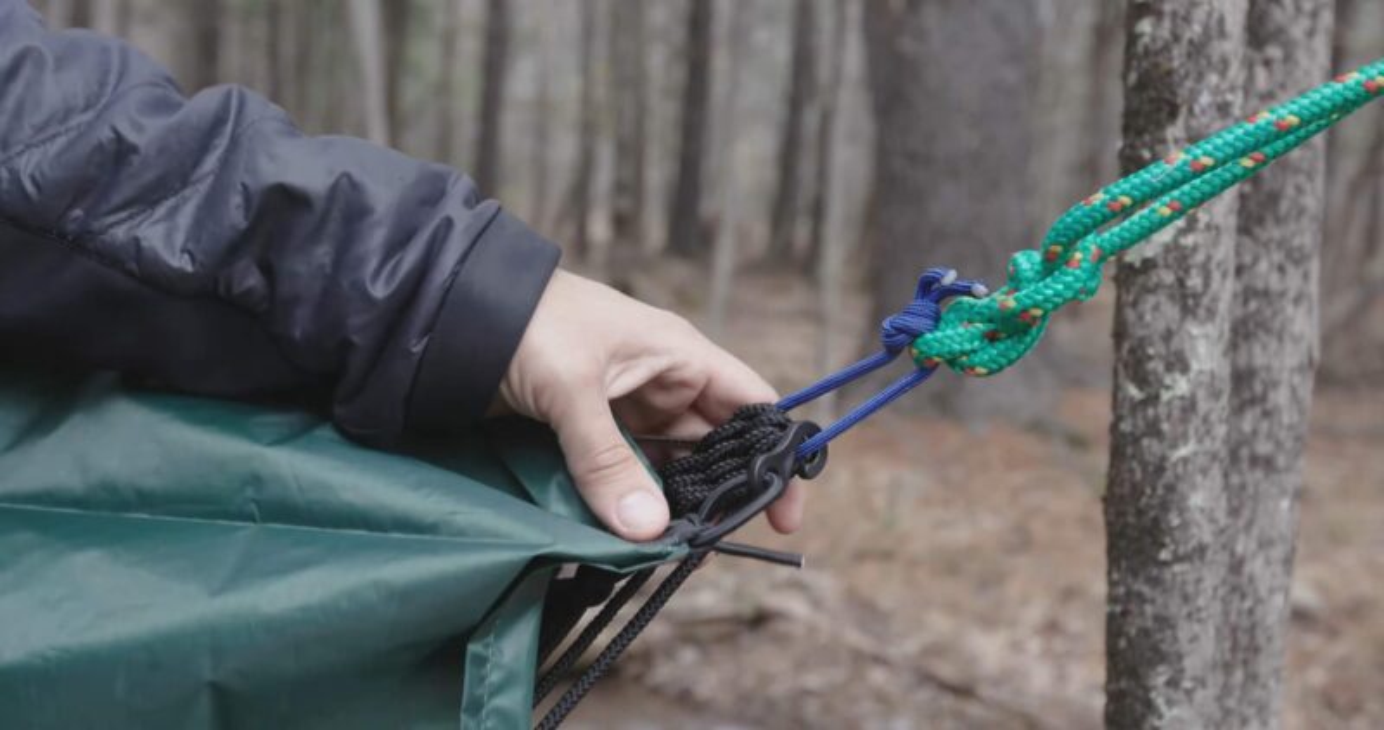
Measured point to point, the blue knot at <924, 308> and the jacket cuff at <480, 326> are 0.200 m apart.
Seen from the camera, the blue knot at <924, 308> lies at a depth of 0.810 m.
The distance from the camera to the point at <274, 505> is 0.741 m.
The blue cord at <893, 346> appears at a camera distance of 0.809 m.
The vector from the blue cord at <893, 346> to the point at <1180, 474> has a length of 0.185 m.
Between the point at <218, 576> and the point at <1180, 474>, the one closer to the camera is the point at <218, 576>.
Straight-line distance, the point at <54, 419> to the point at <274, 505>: 0.102 m.
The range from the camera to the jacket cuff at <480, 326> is 0.731 m.
